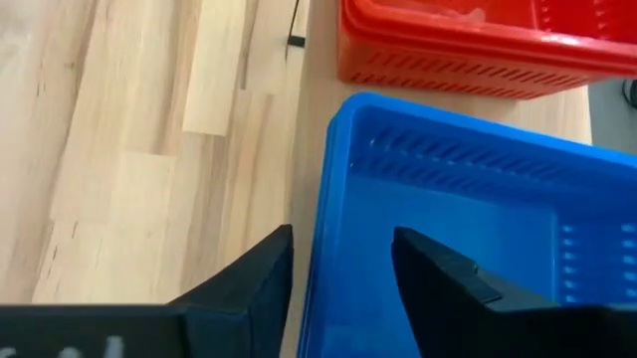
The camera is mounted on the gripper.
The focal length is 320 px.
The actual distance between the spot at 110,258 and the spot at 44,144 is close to 0.115 m.
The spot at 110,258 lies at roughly 0.273 m from the camera.
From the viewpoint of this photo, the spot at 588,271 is 0.161 m away.
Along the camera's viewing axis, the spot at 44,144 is 0.277 m out.
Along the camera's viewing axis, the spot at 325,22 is 0.189 m out.
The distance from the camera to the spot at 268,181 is 0.313 m.
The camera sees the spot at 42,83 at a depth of 0.286 m.
